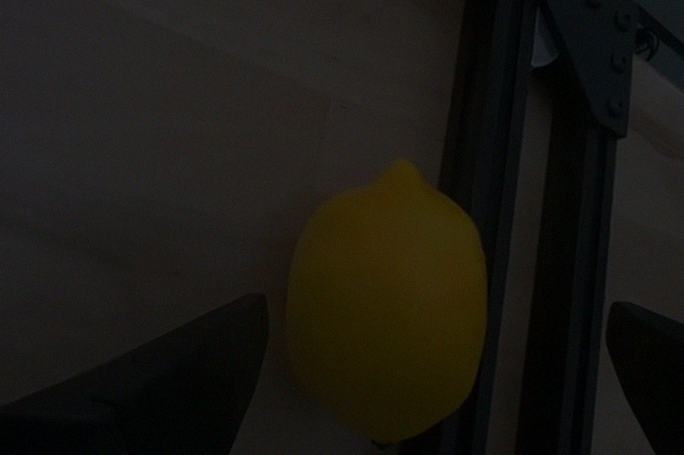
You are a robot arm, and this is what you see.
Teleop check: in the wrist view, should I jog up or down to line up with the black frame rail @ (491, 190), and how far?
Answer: Estimate: 1.1 cm up.
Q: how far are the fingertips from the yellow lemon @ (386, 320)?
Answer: It measures 1.4 cm.
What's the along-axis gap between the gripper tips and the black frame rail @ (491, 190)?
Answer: 7.0 cm ahead.
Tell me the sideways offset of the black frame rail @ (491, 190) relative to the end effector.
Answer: About 2.2 cm to the right, I think.
